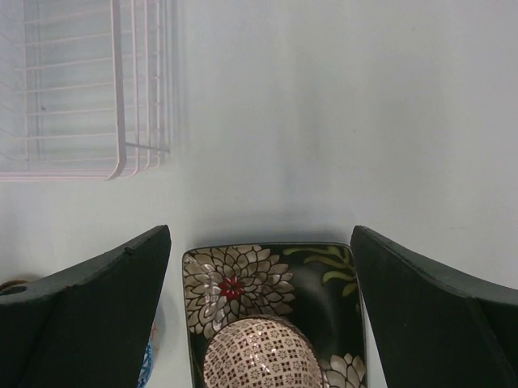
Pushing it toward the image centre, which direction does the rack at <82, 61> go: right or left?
Right
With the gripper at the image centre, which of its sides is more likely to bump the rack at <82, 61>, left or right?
Left
